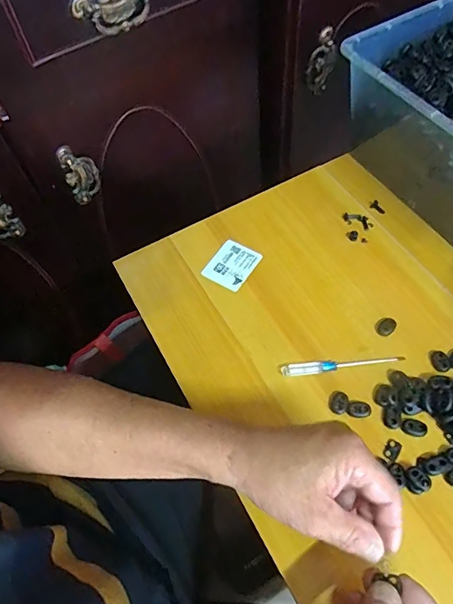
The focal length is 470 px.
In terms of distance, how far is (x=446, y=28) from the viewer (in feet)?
1.863

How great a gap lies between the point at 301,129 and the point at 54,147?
1.185ft

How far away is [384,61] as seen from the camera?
56.3cm

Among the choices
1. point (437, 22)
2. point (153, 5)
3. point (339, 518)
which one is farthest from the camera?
point (437, 22)

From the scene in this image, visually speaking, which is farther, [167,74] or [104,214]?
[104,214]

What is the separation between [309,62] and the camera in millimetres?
625

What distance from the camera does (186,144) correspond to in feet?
2.139

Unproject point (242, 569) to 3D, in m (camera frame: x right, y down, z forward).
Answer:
(0.027, 0.456, 0.796)

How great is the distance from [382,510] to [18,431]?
10.45 inches

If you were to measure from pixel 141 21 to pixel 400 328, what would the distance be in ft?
1.378

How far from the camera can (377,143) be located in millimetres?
617

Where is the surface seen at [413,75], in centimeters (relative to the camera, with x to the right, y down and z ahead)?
(21.6, -26.2, 53.9)

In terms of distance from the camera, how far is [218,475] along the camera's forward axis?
32.4cm

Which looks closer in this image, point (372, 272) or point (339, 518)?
point (339, 518)

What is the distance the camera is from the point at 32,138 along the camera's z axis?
1.755ft

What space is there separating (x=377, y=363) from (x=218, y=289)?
0.190 m

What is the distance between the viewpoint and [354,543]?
31.2 centimetres

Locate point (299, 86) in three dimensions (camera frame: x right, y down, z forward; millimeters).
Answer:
(102, -300, 650)

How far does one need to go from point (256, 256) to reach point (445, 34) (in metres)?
0.353

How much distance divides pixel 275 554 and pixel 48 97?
50.2 cm

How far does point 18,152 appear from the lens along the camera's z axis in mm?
537

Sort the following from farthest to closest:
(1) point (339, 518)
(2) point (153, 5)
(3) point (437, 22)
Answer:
(3) point (437, 22) → (2) point (153, 5) → (1) point (339, 518)

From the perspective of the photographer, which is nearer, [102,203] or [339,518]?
[339,518]
